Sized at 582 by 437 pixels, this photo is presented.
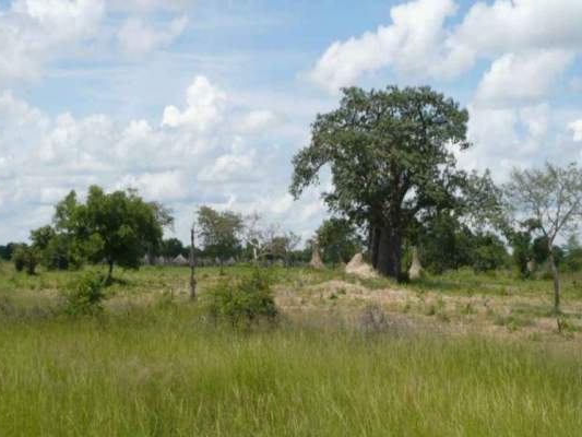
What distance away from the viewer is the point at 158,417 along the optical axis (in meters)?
5.94

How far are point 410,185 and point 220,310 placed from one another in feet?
77.2

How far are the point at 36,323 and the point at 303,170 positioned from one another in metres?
25.1

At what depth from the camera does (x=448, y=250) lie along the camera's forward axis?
67.2 meters

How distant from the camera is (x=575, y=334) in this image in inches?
626

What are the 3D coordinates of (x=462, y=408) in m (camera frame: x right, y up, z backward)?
(1.31, -1.44, -5.59)

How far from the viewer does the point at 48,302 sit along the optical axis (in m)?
14.8

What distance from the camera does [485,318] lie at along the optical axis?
19033 mm

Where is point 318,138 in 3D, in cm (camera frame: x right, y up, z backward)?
(130, 382, -3498)

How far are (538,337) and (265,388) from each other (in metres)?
9.66

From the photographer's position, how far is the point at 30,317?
12107 millimetres

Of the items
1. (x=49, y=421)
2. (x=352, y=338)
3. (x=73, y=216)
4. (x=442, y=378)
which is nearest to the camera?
(x=49, y=421)

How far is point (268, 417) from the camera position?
19.9 feet

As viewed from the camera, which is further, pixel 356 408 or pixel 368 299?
pixel 368 299

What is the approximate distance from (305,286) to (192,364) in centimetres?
2181

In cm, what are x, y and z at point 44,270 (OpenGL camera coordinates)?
(-1762, -370, -5284)

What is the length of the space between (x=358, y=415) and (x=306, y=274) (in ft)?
101

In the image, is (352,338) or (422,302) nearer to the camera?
(352,338)

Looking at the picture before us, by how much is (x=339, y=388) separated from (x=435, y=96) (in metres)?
29.4

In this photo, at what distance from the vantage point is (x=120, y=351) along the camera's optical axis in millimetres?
8602

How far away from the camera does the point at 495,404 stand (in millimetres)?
5597

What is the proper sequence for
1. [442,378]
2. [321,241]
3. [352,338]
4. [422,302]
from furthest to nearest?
[321,241]
[422,302]
[352,338]
[442,378]
